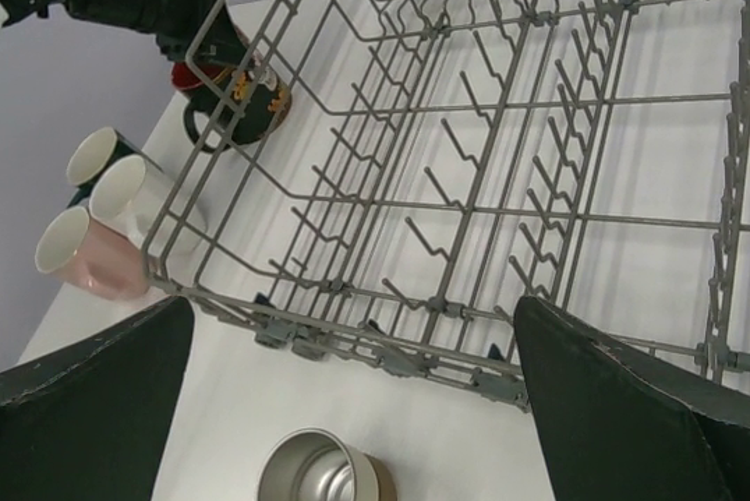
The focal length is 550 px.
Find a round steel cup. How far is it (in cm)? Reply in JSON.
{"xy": [322, 494], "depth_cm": 40.8}
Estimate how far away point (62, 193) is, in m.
0.805
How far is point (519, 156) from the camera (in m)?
0.491
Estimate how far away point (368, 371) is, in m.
0.466
